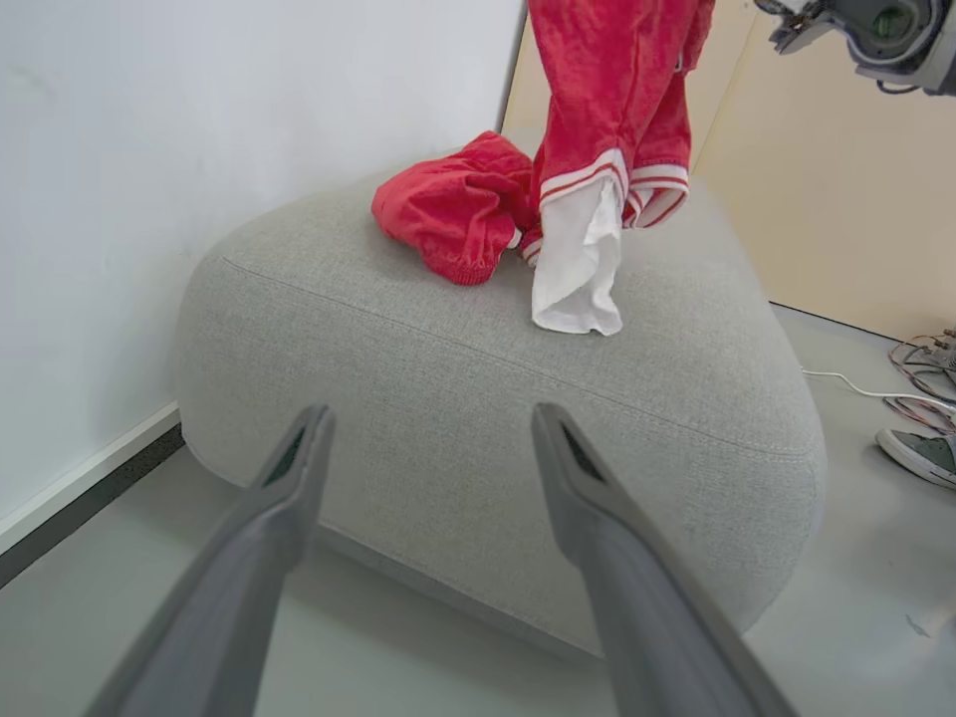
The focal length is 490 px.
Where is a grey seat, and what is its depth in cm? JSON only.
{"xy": [480, 399], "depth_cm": 34.9}
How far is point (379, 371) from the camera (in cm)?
36.6
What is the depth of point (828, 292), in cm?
139.4
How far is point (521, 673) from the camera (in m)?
0.47
